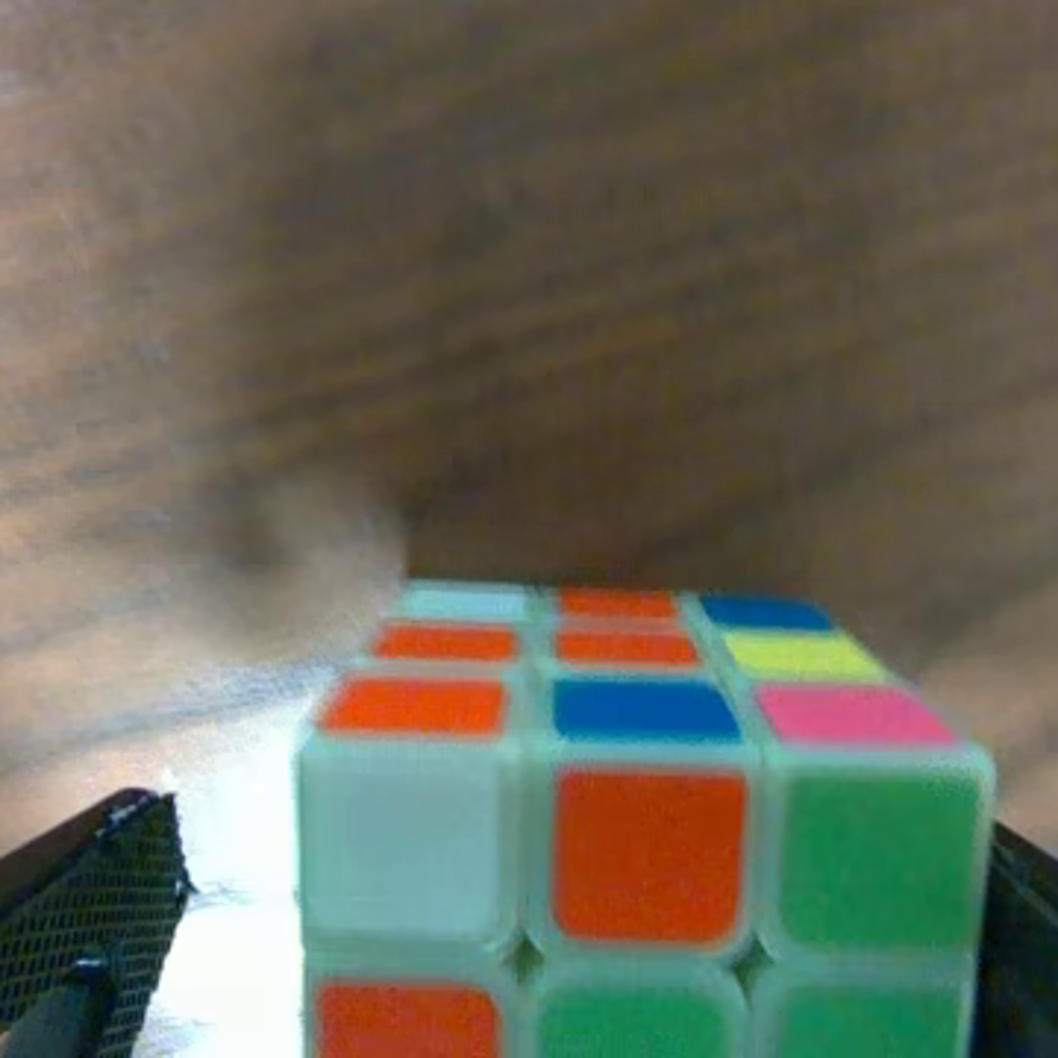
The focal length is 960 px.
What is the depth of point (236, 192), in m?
0.124
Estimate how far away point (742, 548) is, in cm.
13.0
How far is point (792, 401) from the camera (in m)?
0.128
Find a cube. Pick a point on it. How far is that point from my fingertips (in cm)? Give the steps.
Where the fingertips would meet: pixel (536, 875), depth ≈ 9.5 cm
Cube: pixel (636, 1009), depth ≈ 7.6 cm
Forward = object depth - fingertip depth = 7.6 - 9.5 = -1.9 cm
Right of the fingertips ≈ 0.8 cm
Down from the fingertips ≈ 0.4 cm
Straight-line distance = √(forward² + right² + down²) = √((-1.9)² + 0.8² + 0.4²) = 2.1 cm
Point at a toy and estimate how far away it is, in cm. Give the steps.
Location: (648, 806)
Opposite edges: (301, 819), (988, 819)
Apparent span = 988 - 301 = 687 px
True span ≈ 5.4 cm
Distance = focal length × true span / apparent span = 960 × 5.4 / 687 = 7.5 cm
